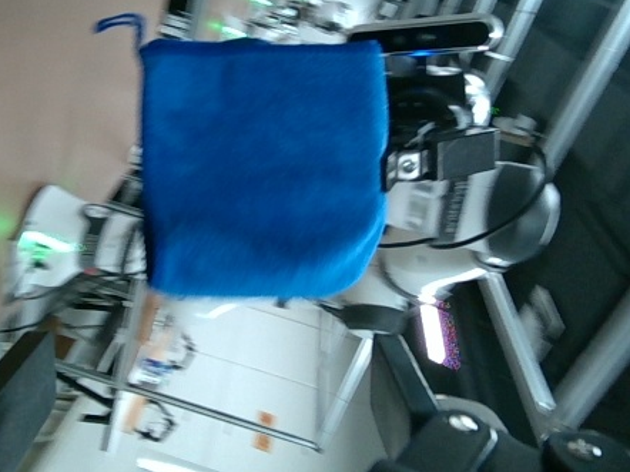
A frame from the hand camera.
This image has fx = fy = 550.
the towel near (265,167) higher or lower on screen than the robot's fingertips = higher
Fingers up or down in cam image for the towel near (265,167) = up
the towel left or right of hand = right
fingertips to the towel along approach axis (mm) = 45
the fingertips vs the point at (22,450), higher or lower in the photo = higher
